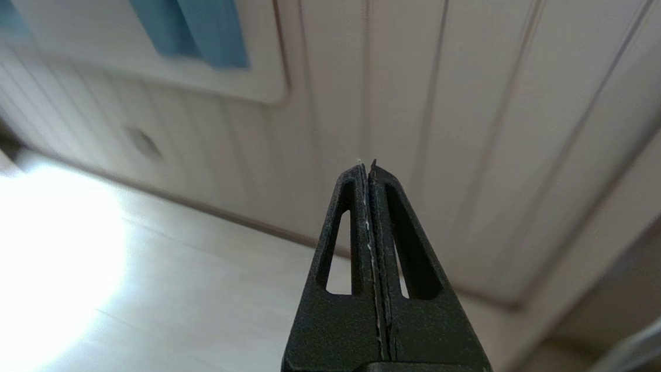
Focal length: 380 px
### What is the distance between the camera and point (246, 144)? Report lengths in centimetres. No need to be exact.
The depth is 90 centimetres.

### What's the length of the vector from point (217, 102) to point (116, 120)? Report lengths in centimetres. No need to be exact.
Around 41 centimetres, point to point.

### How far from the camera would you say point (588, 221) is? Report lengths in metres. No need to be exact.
I'd estimate 0.66 metres.

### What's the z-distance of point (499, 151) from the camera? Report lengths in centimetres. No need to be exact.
65 centimetres.

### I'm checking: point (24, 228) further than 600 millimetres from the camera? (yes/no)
Yes

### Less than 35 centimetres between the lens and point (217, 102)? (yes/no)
No

